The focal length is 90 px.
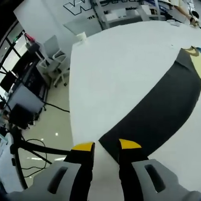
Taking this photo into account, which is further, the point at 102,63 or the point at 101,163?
the point at 102,63

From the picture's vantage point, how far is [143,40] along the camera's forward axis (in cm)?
33.5

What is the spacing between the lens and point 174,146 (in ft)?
0.36

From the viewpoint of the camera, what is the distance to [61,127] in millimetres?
1217

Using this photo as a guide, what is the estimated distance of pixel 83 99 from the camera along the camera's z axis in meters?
0.26

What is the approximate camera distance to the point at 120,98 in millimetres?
214

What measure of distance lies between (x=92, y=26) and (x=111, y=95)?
2.38 meters

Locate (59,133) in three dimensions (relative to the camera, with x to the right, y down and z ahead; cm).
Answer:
(-61.8, 49.1, 117.2)

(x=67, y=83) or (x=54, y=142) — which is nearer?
(x=54, y=142)

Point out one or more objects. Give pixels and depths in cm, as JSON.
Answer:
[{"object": "white cup", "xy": [80, 36], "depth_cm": 51.3}]

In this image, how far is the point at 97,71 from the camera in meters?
0.30

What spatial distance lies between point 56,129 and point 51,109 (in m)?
0.49

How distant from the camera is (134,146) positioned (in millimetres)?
87

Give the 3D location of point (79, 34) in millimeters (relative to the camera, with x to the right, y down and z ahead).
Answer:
(-159, -485, 507)

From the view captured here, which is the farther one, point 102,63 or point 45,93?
point 45,93

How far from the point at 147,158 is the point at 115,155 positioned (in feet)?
0.33

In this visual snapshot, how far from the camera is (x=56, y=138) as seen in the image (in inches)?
44.92

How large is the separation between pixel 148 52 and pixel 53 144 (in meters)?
1.50
